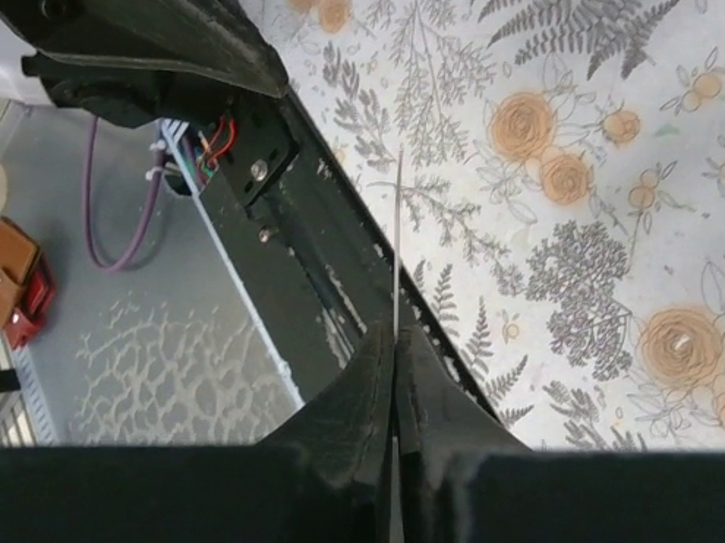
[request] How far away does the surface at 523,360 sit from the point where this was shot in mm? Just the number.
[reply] 356
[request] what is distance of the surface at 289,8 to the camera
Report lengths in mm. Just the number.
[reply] 474
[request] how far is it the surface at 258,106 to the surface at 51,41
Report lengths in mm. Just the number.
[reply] 327
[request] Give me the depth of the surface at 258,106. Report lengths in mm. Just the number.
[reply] 481
